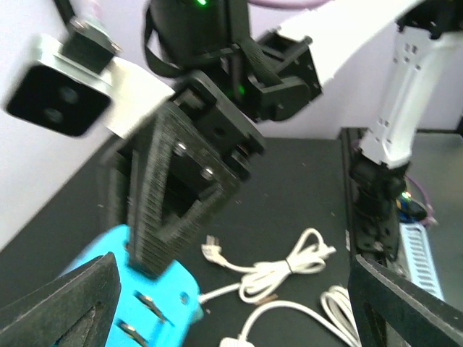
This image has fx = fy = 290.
the adapter near (141, 293) vertical displacement from end effector boresight, wrist camera = down by 2.2 centimeters
L/R offset from the jaws to the adapter near (141, 293) = left by 3.8 centimeters
the adapter near (141, 293) camera depth = 11.5 centimeters
